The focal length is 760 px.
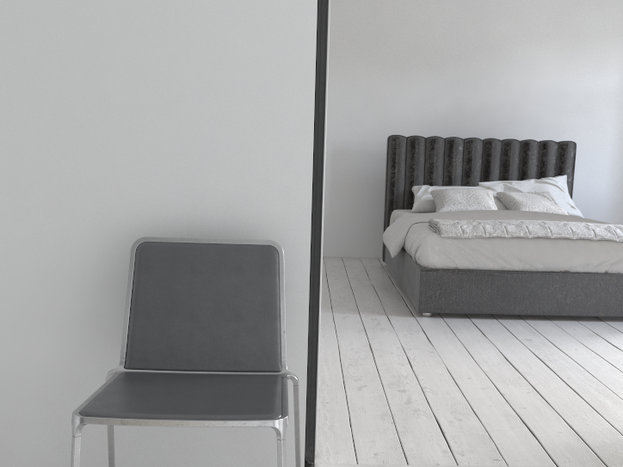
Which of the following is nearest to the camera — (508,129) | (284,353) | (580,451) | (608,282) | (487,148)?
(284,353)

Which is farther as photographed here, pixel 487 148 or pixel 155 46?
pixel 487 148

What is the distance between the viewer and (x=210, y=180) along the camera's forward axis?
87.3 inches

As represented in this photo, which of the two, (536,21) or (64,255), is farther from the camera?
(536,21)

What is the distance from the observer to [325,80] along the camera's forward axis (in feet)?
7.44

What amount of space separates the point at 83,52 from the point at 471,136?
5.45 metres

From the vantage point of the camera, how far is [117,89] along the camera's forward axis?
7.17 feet

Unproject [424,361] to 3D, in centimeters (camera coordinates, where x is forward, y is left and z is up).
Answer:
(380, -57, -65)

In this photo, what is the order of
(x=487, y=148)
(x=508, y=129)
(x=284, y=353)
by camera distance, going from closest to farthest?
(x=284, y=353) < (x=487, y=148) < (x=508, y=129)

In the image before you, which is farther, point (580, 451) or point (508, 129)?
point (508, 129)

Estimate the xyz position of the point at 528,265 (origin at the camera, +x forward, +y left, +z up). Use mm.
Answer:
(4748, -1366, -200)

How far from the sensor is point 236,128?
2.20 metres

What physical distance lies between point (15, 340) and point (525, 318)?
3.43 m

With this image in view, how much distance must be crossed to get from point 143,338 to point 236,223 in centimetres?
42

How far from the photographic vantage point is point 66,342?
7.45 feet

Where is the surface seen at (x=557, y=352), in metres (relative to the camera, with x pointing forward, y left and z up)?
(4.05, -1.32, -0.64)

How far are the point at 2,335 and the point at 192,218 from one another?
2.17ft

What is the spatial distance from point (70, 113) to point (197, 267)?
1.87 ft

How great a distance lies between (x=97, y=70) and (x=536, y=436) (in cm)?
200

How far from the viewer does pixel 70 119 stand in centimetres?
220

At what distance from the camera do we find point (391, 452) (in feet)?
8.69

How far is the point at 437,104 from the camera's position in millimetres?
7133

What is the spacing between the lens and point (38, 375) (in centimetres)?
228
